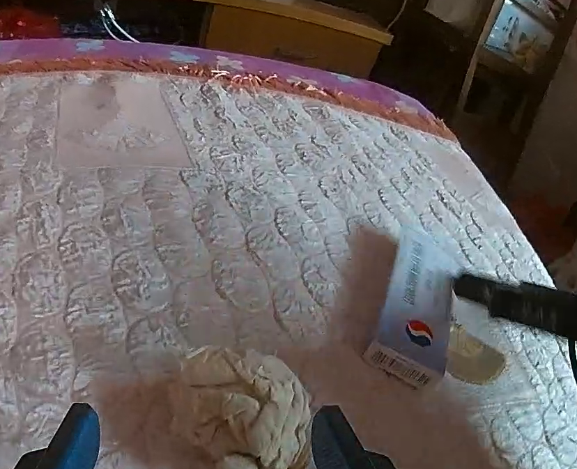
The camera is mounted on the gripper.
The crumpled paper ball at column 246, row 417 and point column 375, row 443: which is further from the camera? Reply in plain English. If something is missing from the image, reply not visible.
Ranking the crumpled paper ball at column 246, row 417 and point column 375, row 443 by depth, the farther comes out as point column 375, row 443.

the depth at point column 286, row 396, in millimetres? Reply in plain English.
The estimated depth of point column 286, row 396 from the camera is 147mm.

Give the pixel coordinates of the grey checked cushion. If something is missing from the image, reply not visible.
not visible

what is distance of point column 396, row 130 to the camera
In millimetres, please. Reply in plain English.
The camera sees point column 396, row 130 at a depth of 476mm.

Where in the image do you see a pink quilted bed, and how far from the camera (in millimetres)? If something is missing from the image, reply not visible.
column 141, row 247, 229mm

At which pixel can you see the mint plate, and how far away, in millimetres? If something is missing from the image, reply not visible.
not visible

